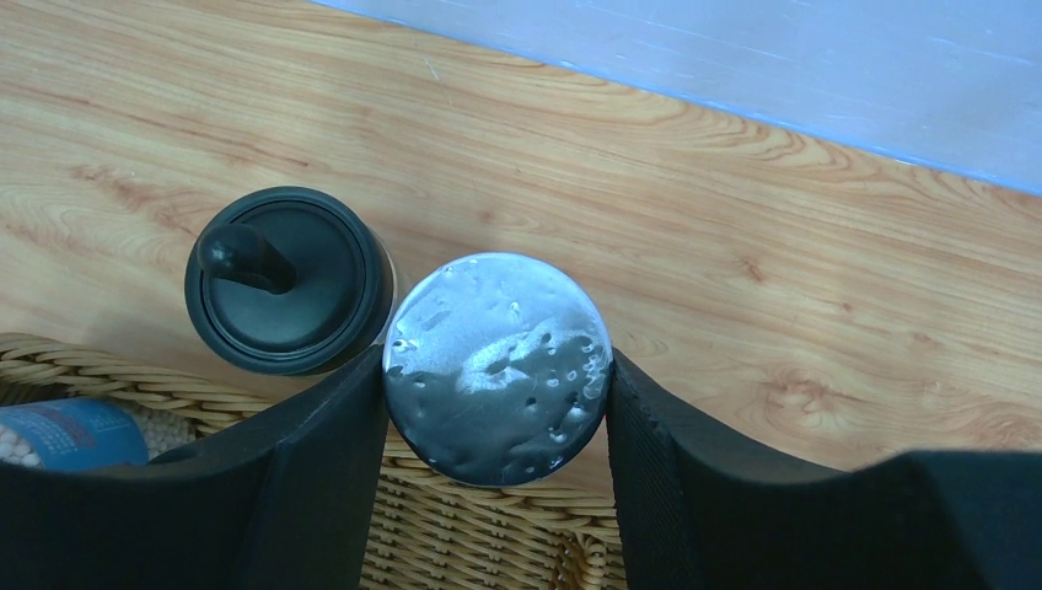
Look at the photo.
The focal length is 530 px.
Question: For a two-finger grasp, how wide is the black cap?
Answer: Around 65mm.

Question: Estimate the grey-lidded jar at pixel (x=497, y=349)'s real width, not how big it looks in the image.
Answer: Around 54mm.

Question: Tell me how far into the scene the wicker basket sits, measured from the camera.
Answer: Around 253mm.

